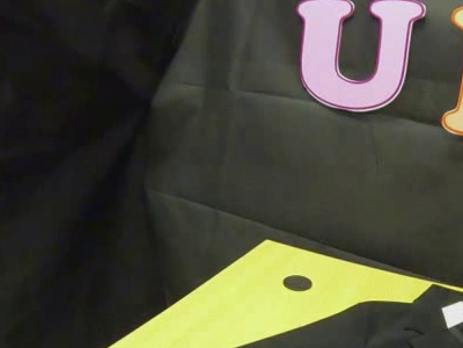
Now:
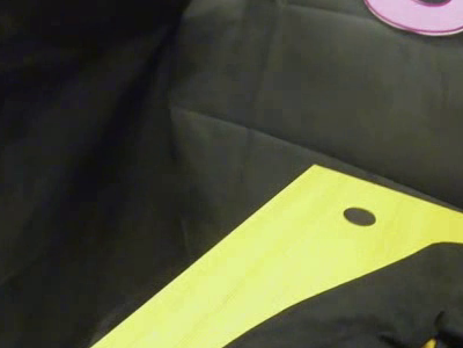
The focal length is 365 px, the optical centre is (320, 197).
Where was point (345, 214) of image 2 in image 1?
[285, 281]
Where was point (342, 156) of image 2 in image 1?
[295, 230]
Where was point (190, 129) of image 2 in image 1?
[165, 207]
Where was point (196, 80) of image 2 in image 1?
[167, 164]
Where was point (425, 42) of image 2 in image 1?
[356, 118]
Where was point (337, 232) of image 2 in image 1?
[274, 296]
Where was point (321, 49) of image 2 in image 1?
[269, 132]
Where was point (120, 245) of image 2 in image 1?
[108, 309]
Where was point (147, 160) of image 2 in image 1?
[128, 235]
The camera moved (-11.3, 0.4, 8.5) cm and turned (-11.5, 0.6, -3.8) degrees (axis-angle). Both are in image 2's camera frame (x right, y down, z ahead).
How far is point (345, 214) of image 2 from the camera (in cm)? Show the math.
Match in image 1: (285, 281)
Lens distortion: too large to triangulate
Depth by eye ≈ 54.9 cm
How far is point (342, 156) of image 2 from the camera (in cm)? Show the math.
Match in image 1: (295, 230)
Lens distortion: too large to triangulate
Depth by eye ≈ 75.8 cm
